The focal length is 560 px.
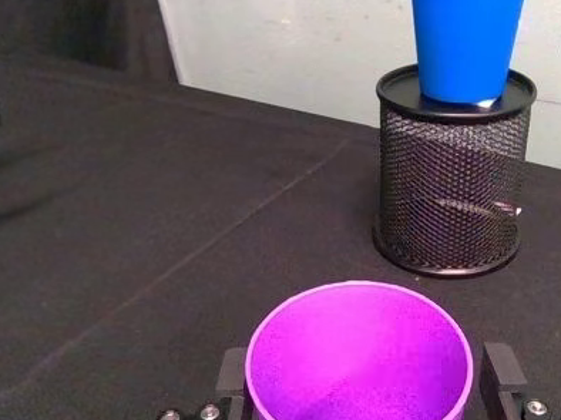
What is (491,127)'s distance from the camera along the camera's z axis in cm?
26.5

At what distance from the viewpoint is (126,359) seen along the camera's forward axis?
0.280 meters

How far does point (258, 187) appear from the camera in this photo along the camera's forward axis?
421 mm

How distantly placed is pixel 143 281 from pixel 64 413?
0.092 metres

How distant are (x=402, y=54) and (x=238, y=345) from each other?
0.587m

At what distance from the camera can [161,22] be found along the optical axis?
1.009 metres

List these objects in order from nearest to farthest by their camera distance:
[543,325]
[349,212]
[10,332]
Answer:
[543,325]
[10,332]
[349,212]

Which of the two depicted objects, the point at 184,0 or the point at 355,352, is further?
the point at 184,0

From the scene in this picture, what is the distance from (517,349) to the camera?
0.858 ft

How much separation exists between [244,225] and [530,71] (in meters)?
0.464

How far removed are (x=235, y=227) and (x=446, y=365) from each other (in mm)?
238

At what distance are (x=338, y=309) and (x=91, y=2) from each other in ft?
2.897

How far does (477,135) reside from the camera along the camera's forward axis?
10.50 inches

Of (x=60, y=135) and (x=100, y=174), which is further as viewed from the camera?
(x=60, y=135)

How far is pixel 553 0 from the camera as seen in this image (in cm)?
59.6

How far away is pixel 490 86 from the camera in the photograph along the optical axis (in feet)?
0.900

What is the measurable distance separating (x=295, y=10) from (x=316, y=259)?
60.9cm

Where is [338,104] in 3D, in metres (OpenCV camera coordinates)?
(0.092, -0.167, 0.877)

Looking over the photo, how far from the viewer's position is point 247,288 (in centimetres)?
31.9

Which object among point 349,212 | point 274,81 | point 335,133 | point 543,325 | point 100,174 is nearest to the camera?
point 543,325

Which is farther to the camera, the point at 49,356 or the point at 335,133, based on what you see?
the point at 335,133

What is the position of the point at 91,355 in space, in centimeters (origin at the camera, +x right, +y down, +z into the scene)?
(-9.2, 7.1, 28.5)

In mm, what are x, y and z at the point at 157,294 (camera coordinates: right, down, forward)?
(-68, 46, 321)
